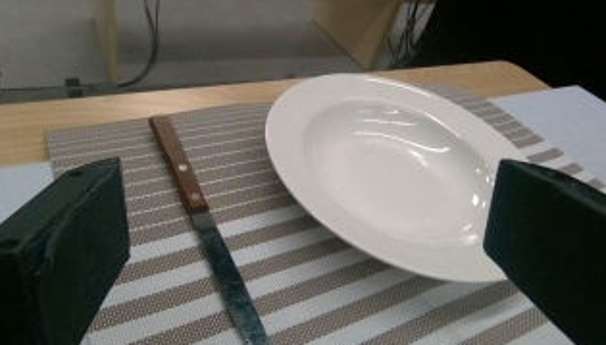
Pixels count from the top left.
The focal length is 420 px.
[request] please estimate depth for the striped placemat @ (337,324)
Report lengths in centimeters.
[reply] 23.7
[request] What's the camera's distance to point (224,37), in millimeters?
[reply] 1952
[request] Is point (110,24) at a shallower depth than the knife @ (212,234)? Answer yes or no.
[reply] No.
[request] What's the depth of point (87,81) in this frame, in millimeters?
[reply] 1426
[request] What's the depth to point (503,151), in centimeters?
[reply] 35.6
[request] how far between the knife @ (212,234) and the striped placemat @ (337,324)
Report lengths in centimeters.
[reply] 9.1
